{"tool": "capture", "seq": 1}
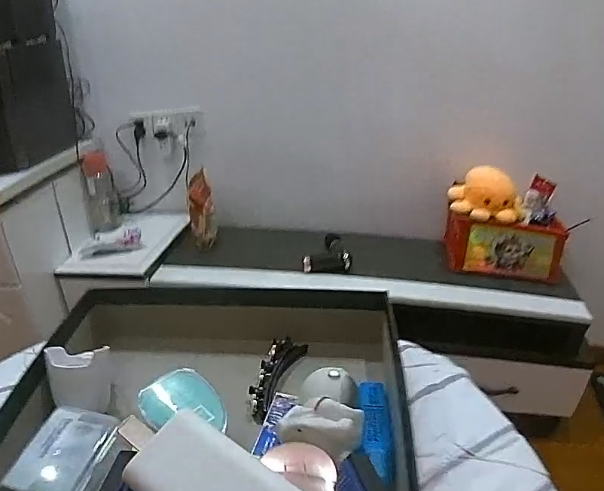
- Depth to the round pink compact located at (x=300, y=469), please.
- ~0.23m.
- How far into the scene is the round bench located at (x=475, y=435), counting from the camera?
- ~0.31m.
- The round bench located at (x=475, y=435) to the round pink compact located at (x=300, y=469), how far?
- ~0.16m.
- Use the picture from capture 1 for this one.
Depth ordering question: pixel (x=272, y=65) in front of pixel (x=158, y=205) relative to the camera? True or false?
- True.
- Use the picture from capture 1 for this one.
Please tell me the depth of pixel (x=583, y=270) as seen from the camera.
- ~1.38m.
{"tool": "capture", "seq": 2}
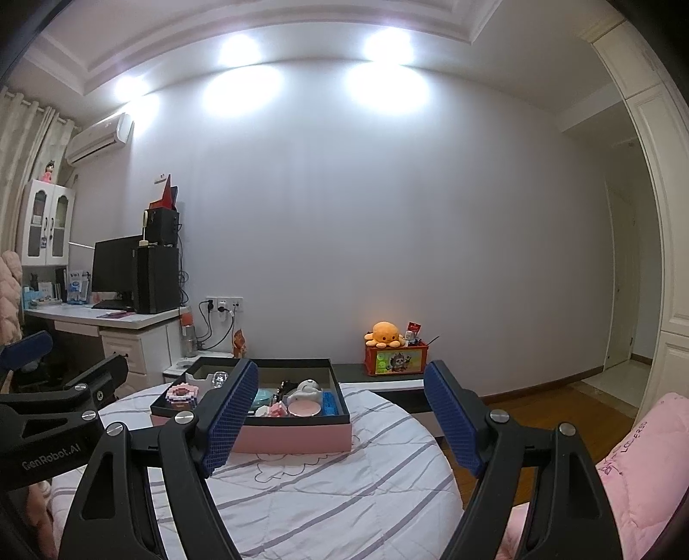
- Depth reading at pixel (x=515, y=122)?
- ~1.51m.
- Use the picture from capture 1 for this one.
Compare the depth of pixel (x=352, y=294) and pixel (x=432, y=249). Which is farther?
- Pixel (x=432, y=249).
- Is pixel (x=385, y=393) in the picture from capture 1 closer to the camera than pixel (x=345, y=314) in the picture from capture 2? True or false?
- True.
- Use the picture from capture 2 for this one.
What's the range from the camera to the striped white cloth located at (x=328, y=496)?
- ~0.23m.
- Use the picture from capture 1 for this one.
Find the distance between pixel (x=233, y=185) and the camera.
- ~1.44m.
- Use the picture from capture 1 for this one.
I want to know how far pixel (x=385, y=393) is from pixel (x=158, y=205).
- ~1.29m.
